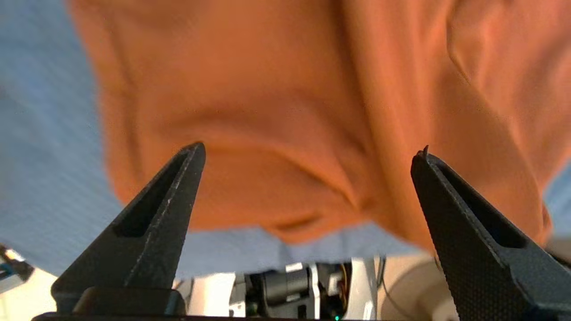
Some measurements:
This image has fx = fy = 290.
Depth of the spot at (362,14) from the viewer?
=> 16.9cm
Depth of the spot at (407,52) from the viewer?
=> 19.3cm
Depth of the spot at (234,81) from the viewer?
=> 17.4cm
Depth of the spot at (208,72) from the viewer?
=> 16.8cm
